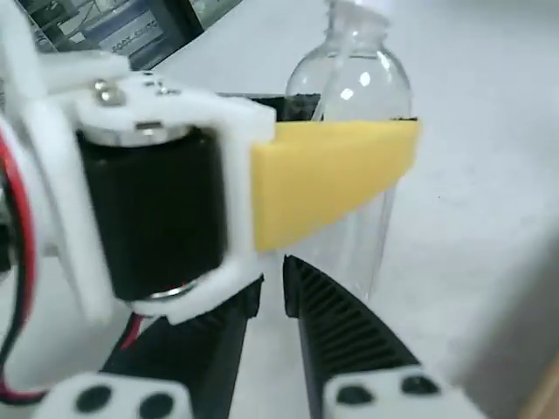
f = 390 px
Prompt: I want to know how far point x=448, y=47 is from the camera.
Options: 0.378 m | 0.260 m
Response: 0.378 m

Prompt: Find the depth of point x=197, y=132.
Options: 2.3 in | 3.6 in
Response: 3.6 in

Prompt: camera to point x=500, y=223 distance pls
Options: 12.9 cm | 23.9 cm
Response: 23.9 cm

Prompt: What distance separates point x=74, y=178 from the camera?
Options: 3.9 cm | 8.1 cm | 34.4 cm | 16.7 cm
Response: 8.1 cm

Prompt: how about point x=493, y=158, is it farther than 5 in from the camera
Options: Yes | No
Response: Yes

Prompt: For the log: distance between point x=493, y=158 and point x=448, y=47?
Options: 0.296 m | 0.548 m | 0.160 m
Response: 0.160 m

